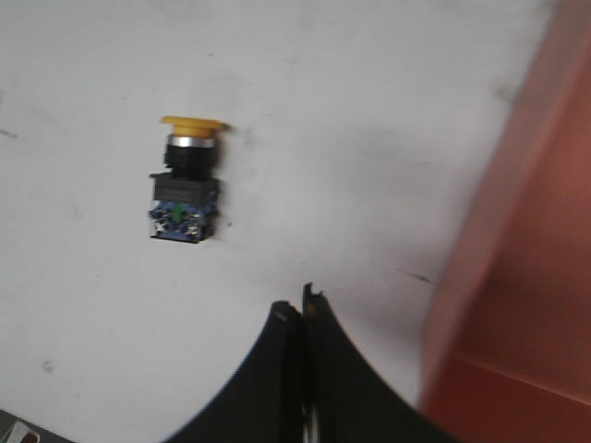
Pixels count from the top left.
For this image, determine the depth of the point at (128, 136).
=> ~31.2 cm
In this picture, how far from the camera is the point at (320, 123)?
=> ~28.9 cm
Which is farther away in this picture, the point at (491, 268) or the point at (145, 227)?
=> The point at (145, 227)
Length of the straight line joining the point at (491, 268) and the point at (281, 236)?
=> ~13.1 cm
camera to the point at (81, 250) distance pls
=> ~32.6 cm
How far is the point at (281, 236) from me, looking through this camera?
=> ~30.1 cm
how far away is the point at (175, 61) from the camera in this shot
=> ~30.1 cm
